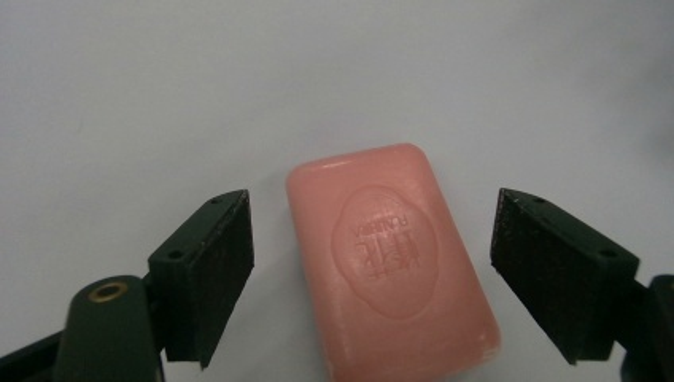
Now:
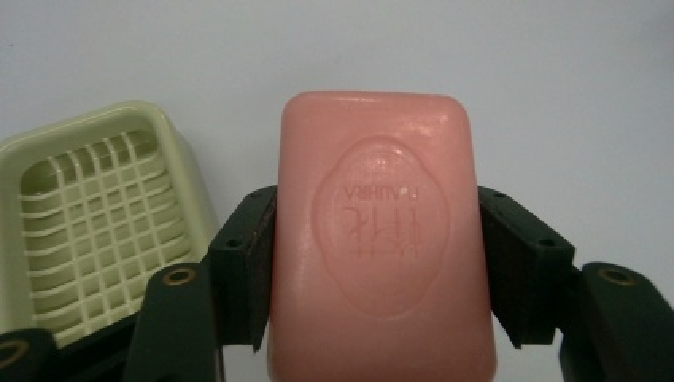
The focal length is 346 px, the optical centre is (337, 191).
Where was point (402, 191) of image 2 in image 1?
moved
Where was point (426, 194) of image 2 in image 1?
moved
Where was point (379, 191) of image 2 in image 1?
moved
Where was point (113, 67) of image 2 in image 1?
out of view
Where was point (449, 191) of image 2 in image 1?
moved
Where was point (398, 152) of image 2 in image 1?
moved
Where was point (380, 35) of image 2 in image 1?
[153, 84]
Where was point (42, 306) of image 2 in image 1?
out of view
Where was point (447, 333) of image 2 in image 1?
moved
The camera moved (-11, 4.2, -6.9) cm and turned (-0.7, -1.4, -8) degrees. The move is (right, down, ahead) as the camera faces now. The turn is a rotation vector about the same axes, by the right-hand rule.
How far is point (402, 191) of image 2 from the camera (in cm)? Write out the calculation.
In image 1: it moved, so can't triangulate
Depth by eye ≈ 8.1 cm
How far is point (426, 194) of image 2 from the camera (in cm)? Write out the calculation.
In image 1: it moved, so can't triangulate
Depth by eye ≈ 8.2 cm
